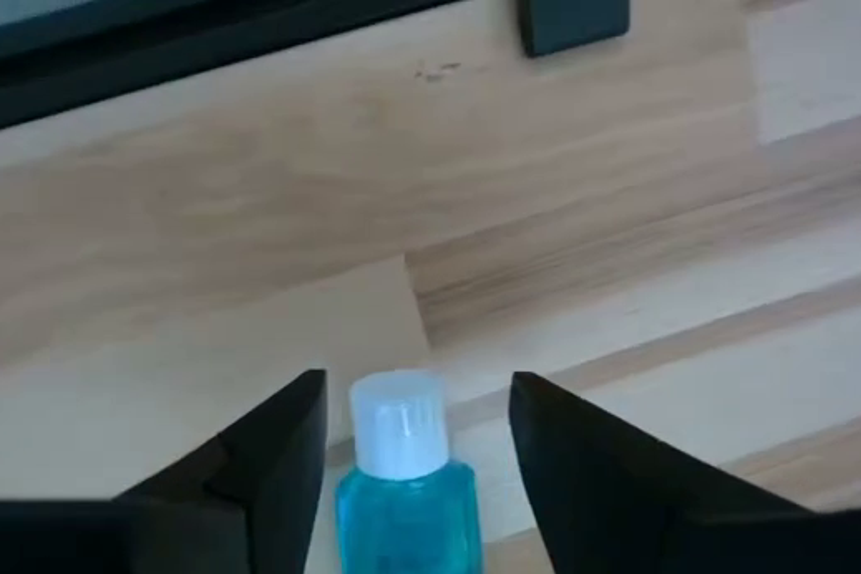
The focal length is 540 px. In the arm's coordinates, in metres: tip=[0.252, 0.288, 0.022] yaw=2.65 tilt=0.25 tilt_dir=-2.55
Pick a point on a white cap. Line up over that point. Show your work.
White cap: at (395, 397)
Spot straight below the gripper: (401, 364)
Error right in the picture ~ -0.003 m
Error up in the picture ~ -0.004 m
Picture right, in the arm's axes = (cos(yaw), sin(yaw)) = (cos(2.65), sin(2.65)) = (-0.882, 0.472)
Picture up, in the arm's axes = (-sin(yaw), cos(yaw)) = (-0.472, -0.882)
Move = error right * picture right + error up * picture up = -0.003 * (-0.882, 0.472) + (-0.004) * (-0.472, -0.882) = (0.005, 0.002) m
Goal = tip + move = (0.252, 0.288) + (0.005, 0.002) = (0.257, 0.290) m
Length of the move = sqrt(0.005**2 + 0.002**2) = 0.005 m
Lined up before moving (within 0.02 m)? 0.005 < 0.02, so yes
